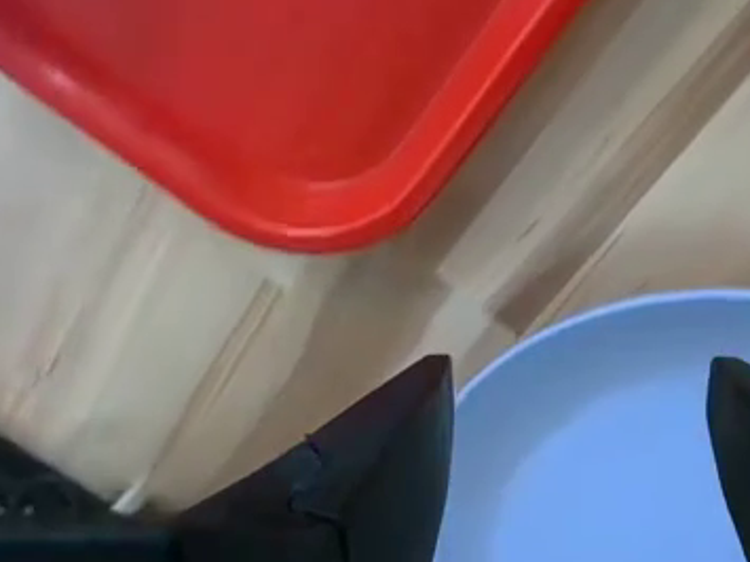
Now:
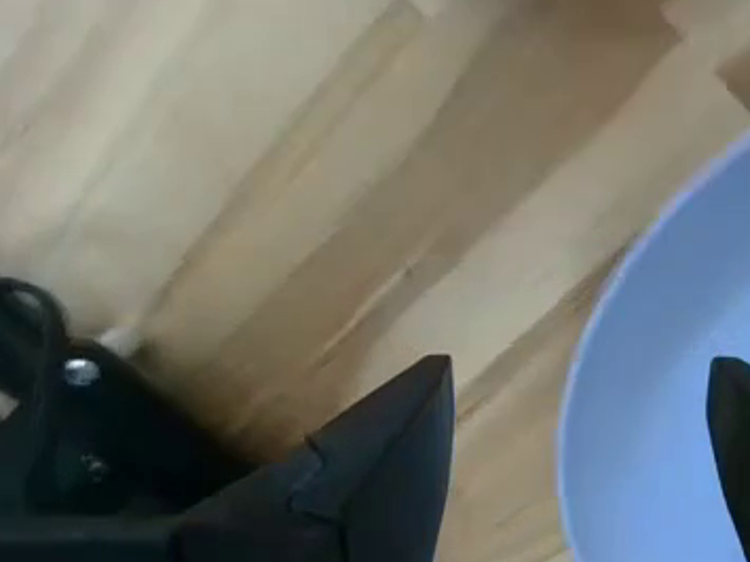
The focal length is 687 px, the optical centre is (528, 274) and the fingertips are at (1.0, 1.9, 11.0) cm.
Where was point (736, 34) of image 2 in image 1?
[488, 284]
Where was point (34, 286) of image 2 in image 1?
[71, 470]
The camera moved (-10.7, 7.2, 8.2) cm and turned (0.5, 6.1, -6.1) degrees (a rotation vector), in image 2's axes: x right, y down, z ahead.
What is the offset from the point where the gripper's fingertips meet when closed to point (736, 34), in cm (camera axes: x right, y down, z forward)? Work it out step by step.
Same point in image 1: (488, 284)
Lens distortion: small
Corrected for the turn = (488, 284) rotated by (-0.5, -6.1, 6.1) degrees = (413, 282)
Shift in x = 413 - 736 = -323 px
Pixels from centre = 413 - 528 = -115 px
Depth = (focal length * move right - pixels from centre * move ahead) / shift = (687 * (-10.7) - (-115) * 8.2) / (-323) = (-7350.9 - (-943)) / (-323) = -6407.9 / (-323) = 19.8 cm
Right of the camera = (x - centre x) * depth / focal length = (736 - 528) * 19.8 / 687 = 6.0 cm
Down from the camera = (y - centre y) * depth / focal length = (34 - 274) * 19.8 / 687 = -6.9 cm
Offset = (right, down, depth) - fingertips = (6.0, -6.9, 19.8) - (1.0, 1.9, 11.0) = (5.0, -8.8, 8.8) cm
Between the fingers? no
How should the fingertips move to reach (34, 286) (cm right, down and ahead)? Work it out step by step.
Same point in image 1: (71, 470)
Lens distortion: small
Corrected for the turn = (71, 470) rotated by (-0.5, -6.1, 6.1) degrees = (-65, 435)
Shift in y = 435 - 286 = 149 px
Pixels from centre = 435 - 274 = 161 px
Depth = (focal length * move down - pixels from centre * move ahead) / shift = (687 * 7.2 - 161 * 8.2) / 149 = (4946.4 - 1320.2) / 149 = 3626.2 / 149 = 24.3 cm
Right of the camera: about -17.7 cm
Down from the camera: about 0.4 cm
Offset = (right, down, depth) - fingertips = (-17.7, 0.4, 24.3) - (1.0, 1.9, 11.0) = (-18.7, -1.5, 13.3) cm
Between the fingers? no
